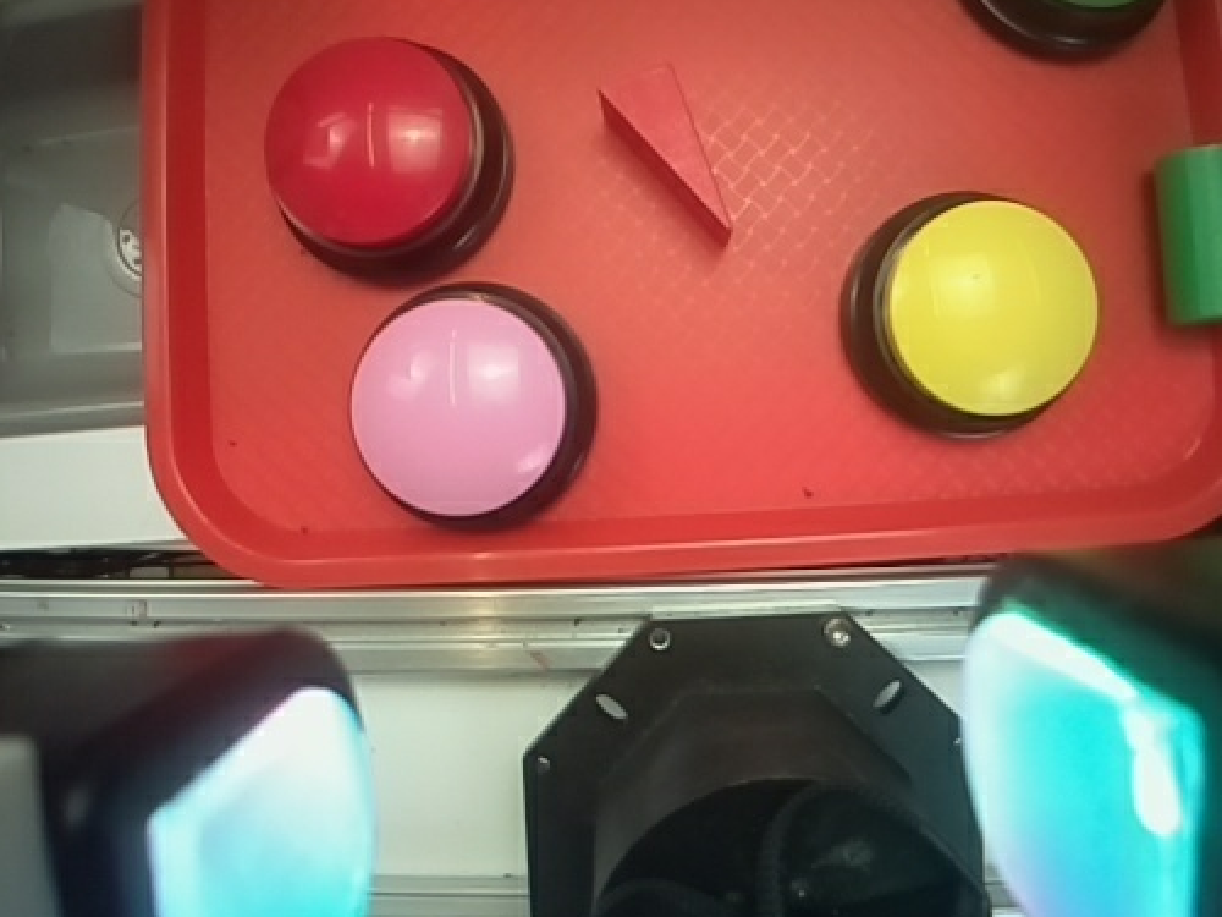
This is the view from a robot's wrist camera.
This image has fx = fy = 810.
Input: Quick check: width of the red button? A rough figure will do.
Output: 7 centimetres
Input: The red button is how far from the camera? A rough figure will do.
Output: 26 centimetres
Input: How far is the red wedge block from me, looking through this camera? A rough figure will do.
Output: 27 centimetres
